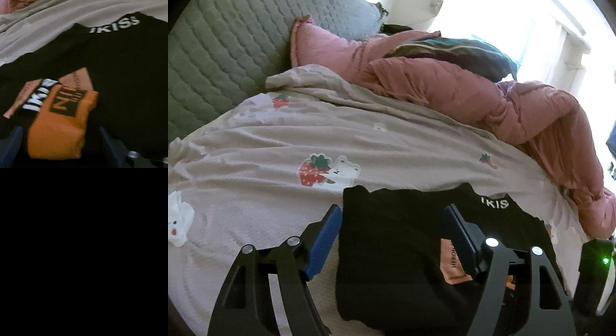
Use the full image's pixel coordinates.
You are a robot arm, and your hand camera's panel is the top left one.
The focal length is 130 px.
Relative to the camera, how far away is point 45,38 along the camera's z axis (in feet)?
0.91

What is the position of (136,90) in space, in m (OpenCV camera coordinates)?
(0.056, 0.006, 0.132)

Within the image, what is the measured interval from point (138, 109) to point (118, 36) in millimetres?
122

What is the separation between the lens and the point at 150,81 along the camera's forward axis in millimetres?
134

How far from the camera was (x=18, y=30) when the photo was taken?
37.5 centimetres

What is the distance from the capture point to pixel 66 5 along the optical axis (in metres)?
0.34

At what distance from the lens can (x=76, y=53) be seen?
0.657ft

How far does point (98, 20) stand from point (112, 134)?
0.730ft

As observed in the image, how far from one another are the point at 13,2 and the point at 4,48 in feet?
0.84

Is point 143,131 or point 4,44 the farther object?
point 4,44

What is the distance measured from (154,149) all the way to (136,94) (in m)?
0.06

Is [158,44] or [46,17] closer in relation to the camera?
[158,44]

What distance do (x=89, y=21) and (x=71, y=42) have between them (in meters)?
0.07

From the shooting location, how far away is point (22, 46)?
0.30 m

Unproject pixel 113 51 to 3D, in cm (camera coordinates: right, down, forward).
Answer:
(4.3, -4.5, 17.7)

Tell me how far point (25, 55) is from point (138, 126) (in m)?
0.25

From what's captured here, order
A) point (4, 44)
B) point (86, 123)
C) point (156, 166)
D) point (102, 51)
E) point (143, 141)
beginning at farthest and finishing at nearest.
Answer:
point (4, 44) → point (102, 51) → point (86, 123) → point (143, 141) → point (156, 166)

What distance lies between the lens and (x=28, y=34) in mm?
308

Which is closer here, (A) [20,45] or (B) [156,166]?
(B) [156,166]

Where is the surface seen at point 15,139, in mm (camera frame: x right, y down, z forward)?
(-49, 40, 78)

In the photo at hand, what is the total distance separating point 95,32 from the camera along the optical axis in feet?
0.71

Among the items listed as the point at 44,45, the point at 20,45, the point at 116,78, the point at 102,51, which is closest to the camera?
the point at 116,78

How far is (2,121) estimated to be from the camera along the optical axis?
14.2 cm
